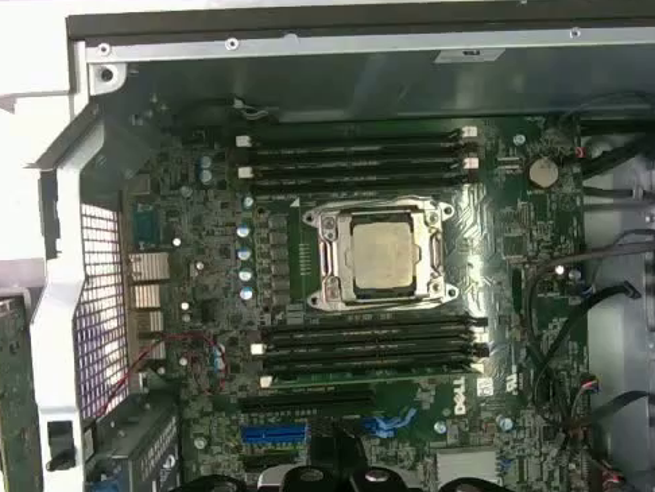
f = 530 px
<question>how far the spot at x=92, y=150 from the motherboard seen at x=418, y=213
(in cm) Format: JSON</question>
<answer>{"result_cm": 21.2}</answer>
<question>The motherboard seen at x=418, y=213 — depth, in cm? Format: JSON</question>
<answer>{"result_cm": 35.8}</answer>
<question>Checking: how far is the spot at x=127, y=232 from my camera right now, in cm? Format: JSON</question>
<answer>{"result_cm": 32.3}</answer>
<question>Quick one: the spot at x=92, y=150 or the spot at x=342, y=165, which is farther out from the camera? Format: JSON</question>
<answer>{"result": "spot at x=342, y=165"}</answer>
<question>What is the true 3D distance from the spot at x=364, y=208 to the spot at x=632, y=212, in cm? Format: JSON</question>
<answer>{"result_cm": 19.7}</answer>
<question>In three-dimensional space, how far apart are the spot at x=194, y=391 and the spot at x=427, y=469, in cm? Format: JSON</question>
<answer>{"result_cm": 16.8}</answer>
